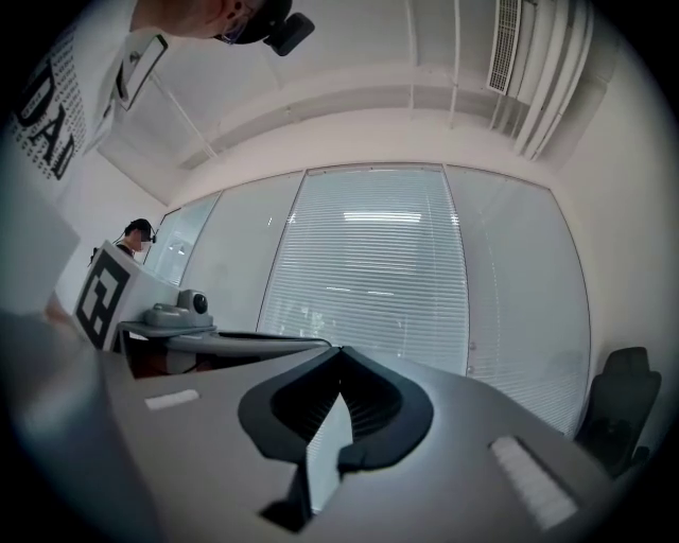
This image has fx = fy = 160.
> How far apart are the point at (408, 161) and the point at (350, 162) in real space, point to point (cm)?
about 48.6 cm
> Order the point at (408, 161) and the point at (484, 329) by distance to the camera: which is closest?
the point at (484, 329)
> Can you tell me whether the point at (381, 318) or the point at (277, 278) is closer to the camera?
the point at (381, 318)
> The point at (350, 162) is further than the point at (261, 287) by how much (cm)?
about 25.4 cm
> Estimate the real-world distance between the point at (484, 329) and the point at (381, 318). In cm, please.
about 53.9 cm
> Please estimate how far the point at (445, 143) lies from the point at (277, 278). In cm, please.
about 185.1 cm
